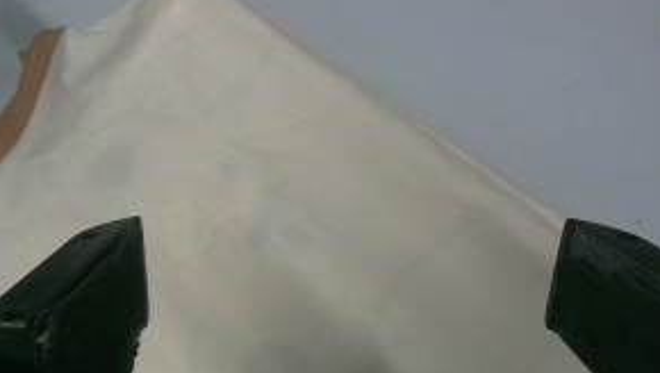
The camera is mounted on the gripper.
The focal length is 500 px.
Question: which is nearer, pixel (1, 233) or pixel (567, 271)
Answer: Pixel (567, 271).

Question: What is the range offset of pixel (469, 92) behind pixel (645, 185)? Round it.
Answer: Around 3 centimeters.

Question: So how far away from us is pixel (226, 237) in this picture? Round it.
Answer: Around 18 centimeters.

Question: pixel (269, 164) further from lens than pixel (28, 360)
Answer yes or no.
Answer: Yes.

